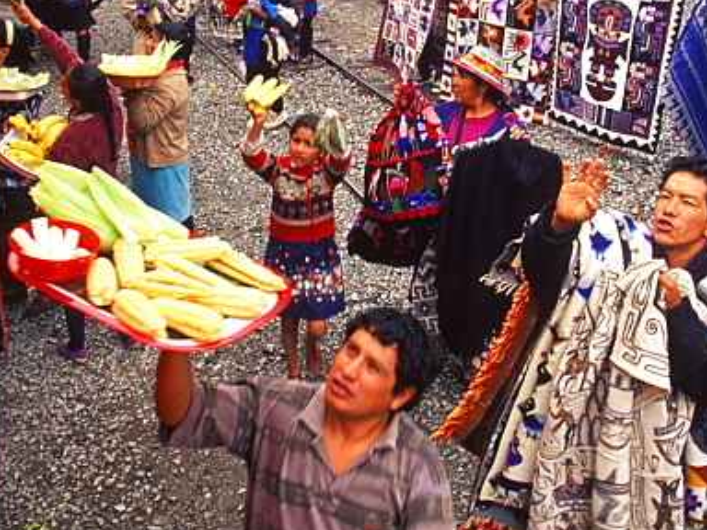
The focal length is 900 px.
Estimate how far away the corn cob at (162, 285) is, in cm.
195.1
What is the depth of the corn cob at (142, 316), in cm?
181.7
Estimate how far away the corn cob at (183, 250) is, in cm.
211.6
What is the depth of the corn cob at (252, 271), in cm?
208.0
